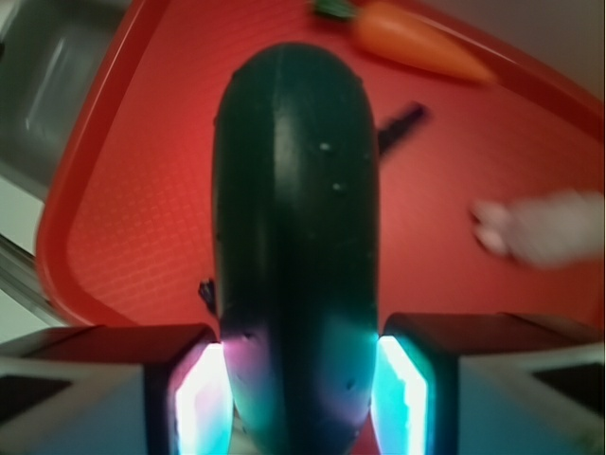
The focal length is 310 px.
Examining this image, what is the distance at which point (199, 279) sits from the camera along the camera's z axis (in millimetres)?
230

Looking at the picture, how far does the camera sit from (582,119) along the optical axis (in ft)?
0.648

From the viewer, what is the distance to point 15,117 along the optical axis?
240 mm

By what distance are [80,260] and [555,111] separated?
1.213 ft

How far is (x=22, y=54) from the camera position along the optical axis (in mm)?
237

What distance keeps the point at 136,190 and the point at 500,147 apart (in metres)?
0.262

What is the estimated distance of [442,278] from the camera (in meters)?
0.214

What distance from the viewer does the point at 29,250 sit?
0.801 ft

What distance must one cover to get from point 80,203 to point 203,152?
0.350 ft

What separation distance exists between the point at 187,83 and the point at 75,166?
103mm

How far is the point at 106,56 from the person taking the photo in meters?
0.216

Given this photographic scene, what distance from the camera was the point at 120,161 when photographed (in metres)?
0.231

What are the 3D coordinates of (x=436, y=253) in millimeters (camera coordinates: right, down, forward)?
(103, 15, 214)

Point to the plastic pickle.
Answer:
(294,236)

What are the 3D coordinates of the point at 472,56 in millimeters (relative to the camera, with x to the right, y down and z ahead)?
(122, -116, 195)
